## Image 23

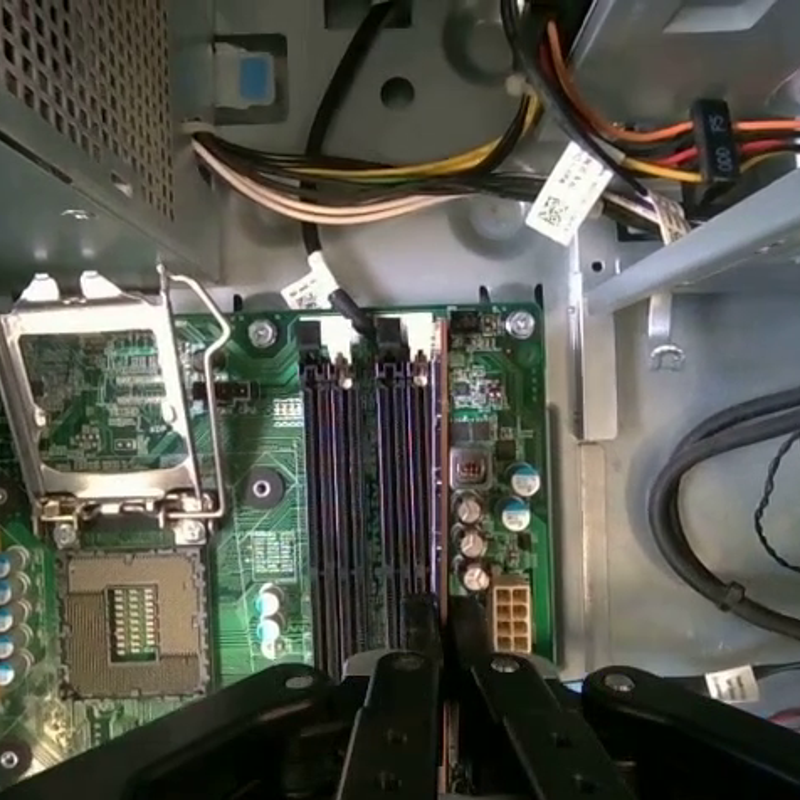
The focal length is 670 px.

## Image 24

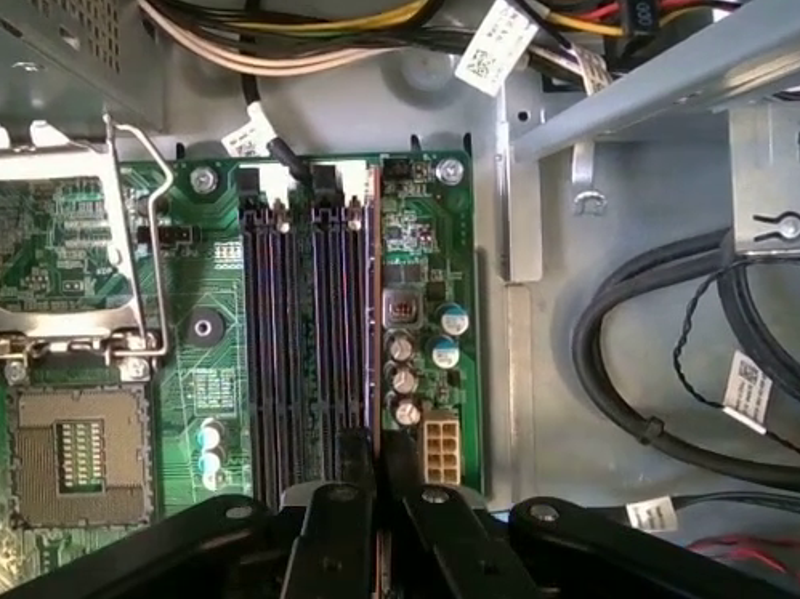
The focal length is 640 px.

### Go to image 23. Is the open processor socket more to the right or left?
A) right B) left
B) left

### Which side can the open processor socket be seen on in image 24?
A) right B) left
B) left

